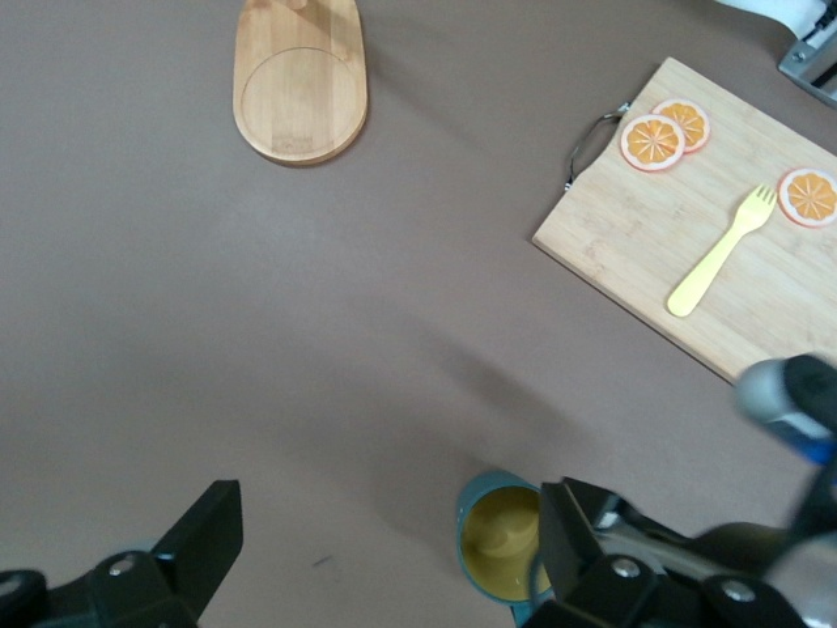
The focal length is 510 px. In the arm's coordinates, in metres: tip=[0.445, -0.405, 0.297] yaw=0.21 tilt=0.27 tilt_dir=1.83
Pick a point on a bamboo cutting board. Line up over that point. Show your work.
Bamboo cutting board: at (628, 215)
Going straight down, the gripper lands at: (418, 448)
Error right in the image ≈ 0.202 m
Error up in the image ≈ 0.213 m
Image right, in the arm's axes = (cos(yaw), sin(yaw)) = (cos(0.21), sin(0.21)) = (0.978, 0.208)
Image up, in the arm's axes = (-sin(yaw), cos(yaw)) = (-0.208, 0.978)
Move = error right × image right + error up × image up = 0.202 × (0.978, 0.208) + 0.213 × (-0.208, 0.978) = (0.153, 0.250) m
New position = tip + move = (0.445, -0.405) + (0.153, 0.250) = (0.598, -0.155) m
Distance to move = √(0.153² + 0.250²) = 0.293 m
Lined up before moving (within 0.02 m)? 0.293 ≥ 0.02, so no
